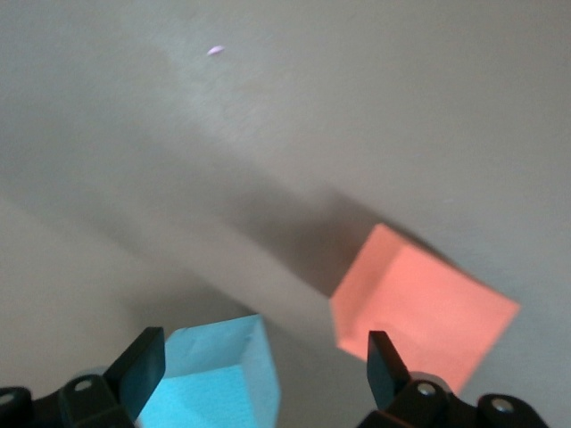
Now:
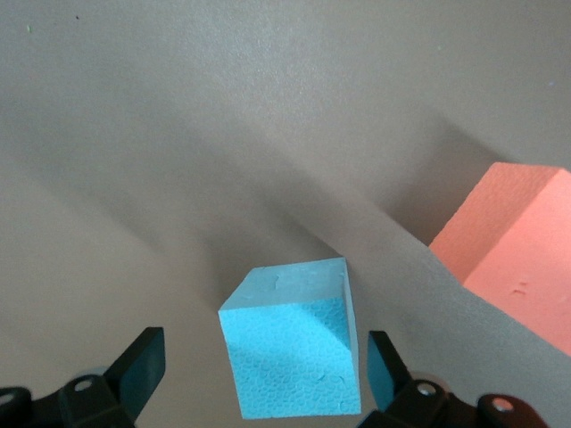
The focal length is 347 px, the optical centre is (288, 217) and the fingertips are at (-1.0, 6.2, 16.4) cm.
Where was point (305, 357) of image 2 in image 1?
[213, 421]
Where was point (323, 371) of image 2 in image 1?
out of view
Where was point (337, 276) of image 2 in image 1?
[243, 340]
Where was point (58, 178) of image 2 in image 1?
out of view
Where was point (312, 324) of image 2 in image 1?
[217, 391]
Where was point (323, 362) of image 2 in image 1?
[228, 424]
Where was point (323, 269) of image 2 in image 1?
[234, 330]
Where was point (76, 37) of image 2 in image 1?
out of view
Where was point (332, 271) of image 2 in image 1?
[240, 333]
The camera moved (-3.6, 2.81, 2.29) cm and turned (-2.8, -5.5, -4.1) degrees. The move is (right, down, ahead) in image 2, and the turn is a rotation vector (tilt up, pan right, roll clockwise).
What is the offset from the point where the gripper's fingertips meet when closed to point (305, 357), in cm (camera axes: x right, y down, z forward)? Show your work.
Match in image 1: (213, 421)
Lens distortion: small
Corrected for the turn = (213, 421) rotated by (2.8, 5.5, 4.1) degrees = (236, 391)
Shift in x = 236 - 305 = -69 px
Pixels from centre = 236 - 288 = -52 px
Depth = (focal length * move right - pixels from centre * move ahead) / shift = (347 * (-3.6) - (-52) * 2.29) / (-69) = (-1249.2 - (-119.08)) / (-69) = -1130.12 / (-69) = 16.4 cm
Right of the camera = (x - centre x) * depth / focal length = (305 - 288) * 16.4 / 347 = 0.8 cm
Down from the camera = (y - centre y) * depth / focal length = (357 - 217) * 16.4 / 347 = 6.6 cm
Offset = (right, down, depth) - fingertips = (0.8, 6.6, 16.4) - (-1.0, 6.2, 16.4) = (1.8, 0.4, 0.0) cm
Would closing now pinch that exact spot? yes
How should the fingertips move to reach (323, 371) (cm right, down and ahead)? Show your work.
Match in image 1: out of view, so can't triangulate
Depth: about 15.8 cm
Right of the camera = (x - centre x) * depth / focal length = (323 - 288) * 15.8 / 347 = 1.6 cm
Down from the camera = (y - centre y) * depth / focal length = (371 - 217) * 15.8 / 347 = 7.0 cm
Offset = (right, down, depth) - fingertips = (1.6, 7.0, 15.8) - (-1.0, 6.2, 16.4) = (2.6, 0.8, -0.6) cm
Would closing now pinch that exact spot? maybe
